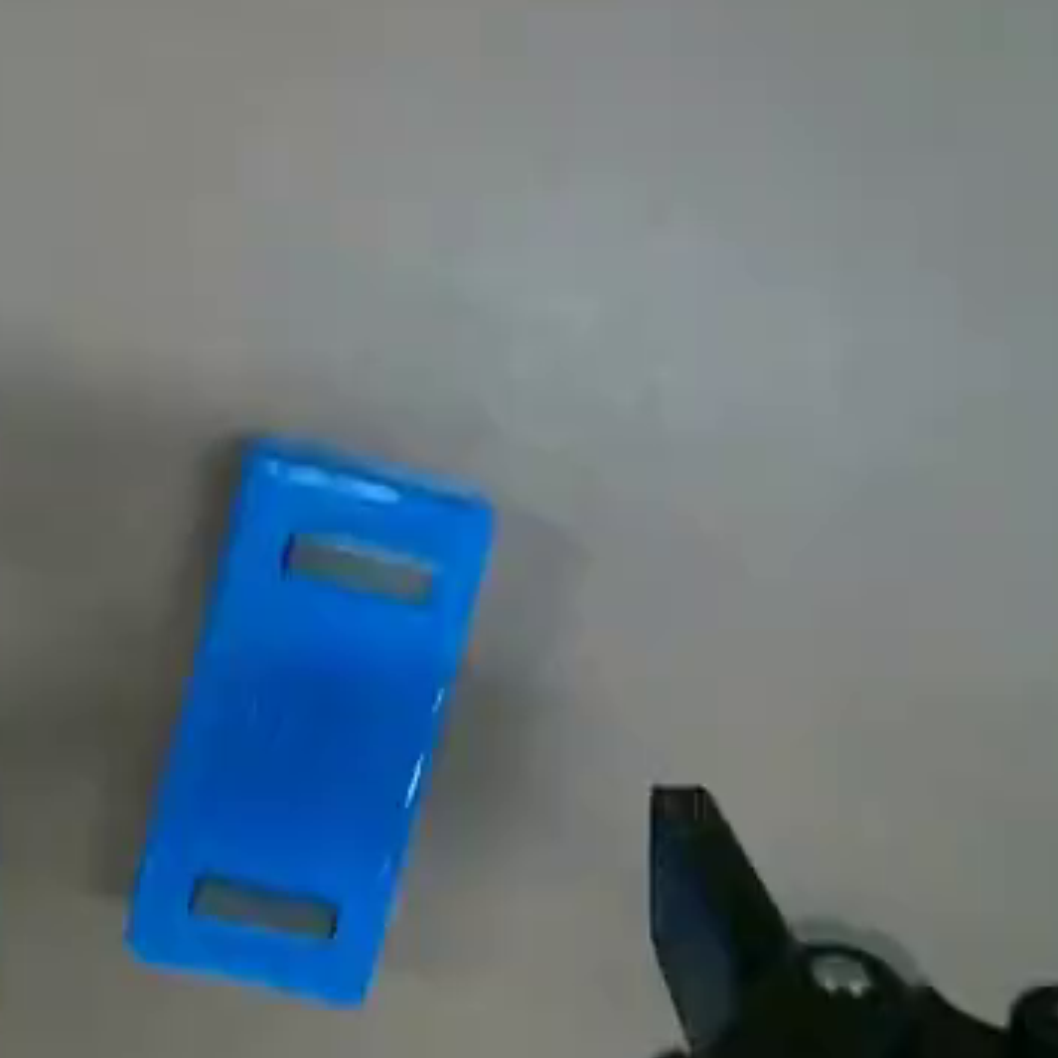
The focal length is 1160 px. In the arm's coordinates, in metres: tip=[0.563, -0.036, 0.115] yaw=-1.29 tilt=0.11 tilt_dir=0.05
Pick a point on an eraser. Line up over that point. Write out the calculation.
Eraser: at (317, 719)
Where the gripper would land: (337, 666)
Gap right in the picture: about -0.004 m
Gap up in the picture: about -0.010 m
Picture right, in the arm's axes = (cos(yaw), sin(yaw)) = (cos(-1.29), sin(-1.29)) = (0.277, -0.961)
Picture up, in the arm's axes = (-sin(yaw), cos(yaw)) = (0.961, 0.277)
Move = gap right * picture right + gap up * picture up = -0.004 * (0.277, -0.961) + (-0.010) * (0.961, 0.277) = (-0.011, 0.001) m
New position = tip + move = (0.563, -0.036) + (-0.011, 0.001) = (0.552, -0.035) m
Length of the move = sqrt((-0.011)^2 + 0.001^2) = 0.011 m
Lined up before moving (within 0.02 m)? 0.011 < 0.02, so yes
